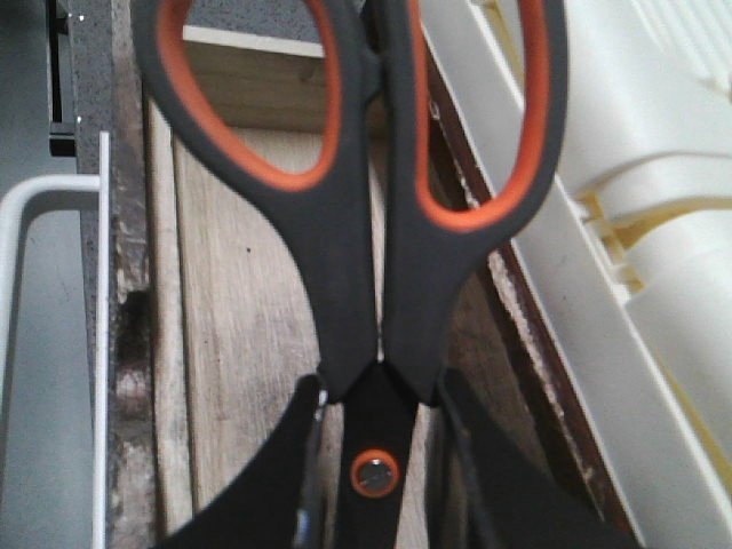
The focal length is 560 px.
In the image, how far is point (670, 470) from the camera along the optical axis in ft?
0.450

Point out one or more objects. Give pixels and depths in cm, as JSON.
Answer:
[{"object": "white plastic rack", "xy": [641, 172], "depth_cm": 15.2}, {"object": "white rail", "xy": [46, 195], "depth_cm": 19.2}, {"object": "scissors", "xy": [366, 219], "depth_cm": 11.1}]

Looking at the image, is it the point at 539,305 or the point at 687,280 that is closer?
the point at 687,280

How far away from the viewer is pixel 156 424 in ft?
0.524

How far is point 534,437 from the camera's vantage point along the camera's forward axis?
16.8 cm

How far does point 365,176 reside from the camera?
0.357ft

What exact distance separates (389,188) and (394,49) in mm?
26

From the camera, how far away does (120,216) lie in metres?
0.162

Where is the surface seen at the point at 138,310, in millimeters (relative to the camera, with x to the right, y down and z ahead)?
(-65, 13, 157)

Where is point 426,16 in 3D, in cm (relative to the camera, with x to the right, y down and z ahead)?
(2.3, -10.1, 23.0)

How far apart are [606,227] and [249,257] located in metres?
0.146

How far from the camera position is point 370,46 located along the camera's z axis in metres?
0.106

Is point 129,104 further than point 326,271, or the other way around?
point 129,104

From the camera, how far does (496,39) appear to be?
198 mm

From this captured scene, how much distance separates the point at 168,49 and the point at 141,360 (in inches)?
3.57

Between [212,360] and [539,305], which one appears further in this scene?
[212,360]

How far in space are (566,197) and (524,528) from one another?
120 mm

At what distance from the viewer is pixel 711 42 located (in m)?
0.181
